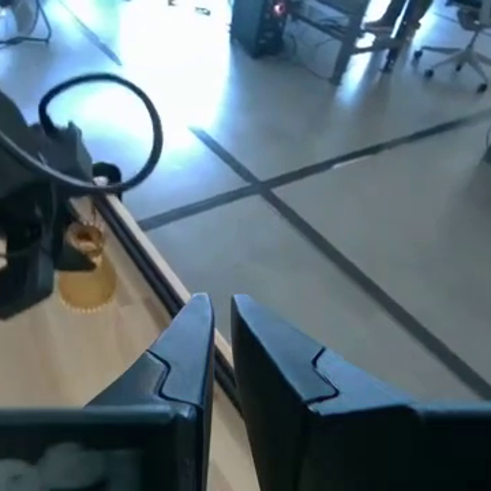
The pale yellow holder at (86, 287) lies roughly 15.6 inches from the fingertips.
